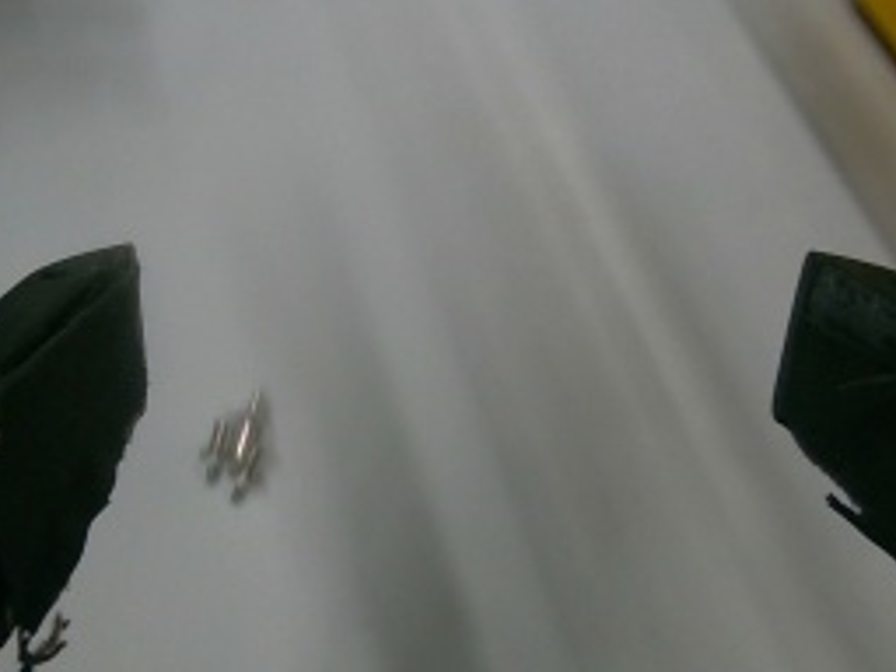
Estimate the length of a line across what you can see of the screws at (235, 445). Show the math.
True span ≈ 1.6 cm
Opposite edges: (206, 441), (265, 450)
Span in the image = √((265 - 206)² + (450 - 441)²) = 60 px
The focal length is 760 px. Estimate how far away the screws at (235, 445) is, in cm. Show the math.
Depth = focal length · true span / span in the image = 760 · 1.6 / 60 = 20.3 cm
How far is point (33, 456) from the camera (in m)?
0.069
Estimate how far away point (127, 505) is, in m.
0.199
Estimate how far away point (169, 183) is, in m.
0.239
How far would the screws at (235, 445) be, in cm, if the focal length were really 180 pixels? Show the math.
Depth = focal length · true span / span in the image = 180 · 1.6 / 60 = 4.8 cm
